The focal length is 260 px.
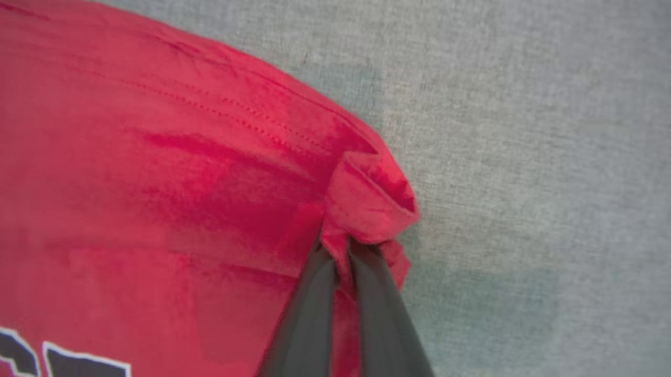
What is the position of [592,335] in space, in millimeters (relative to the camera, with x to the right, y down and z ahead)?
(98, 57, 92)

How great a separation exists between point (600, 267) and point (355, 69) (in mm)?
107

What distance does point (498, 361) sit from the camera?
94mm

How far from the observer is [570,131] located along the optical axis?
0.248ft

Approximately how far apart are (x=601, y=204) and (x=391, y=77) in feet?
0.265

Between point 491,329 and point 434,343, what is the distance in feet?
0.068

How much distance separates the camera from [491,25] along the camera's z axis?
70 mm

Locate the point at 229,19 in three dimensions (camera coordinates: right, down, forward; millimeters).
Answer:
(-29, -46, 70)

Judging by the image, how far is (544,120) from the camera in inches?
2.95

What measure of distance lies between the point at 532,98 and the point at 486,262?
0.053 m

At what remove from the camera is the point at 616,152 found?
0.077 m

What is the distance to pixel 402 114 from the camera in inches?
2.93

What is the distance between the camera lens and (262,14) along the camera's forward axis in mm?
70

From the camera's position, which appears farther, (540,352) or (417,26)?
(540,352)

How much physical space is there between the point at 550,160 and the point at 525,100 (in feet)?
0.067

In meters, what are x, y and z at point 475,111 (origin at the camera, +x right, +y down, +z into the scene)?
(0.041, -0.022, 0.074)

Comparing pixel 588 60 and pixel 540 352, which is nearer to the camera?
pixel 588 60

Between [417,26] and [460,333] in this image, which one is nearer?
[417,26]

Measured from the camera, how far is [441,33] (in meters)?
0.071

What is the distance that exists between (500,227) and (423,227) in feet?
0.082

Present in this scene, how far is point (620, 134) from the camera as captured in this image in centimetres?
7.6
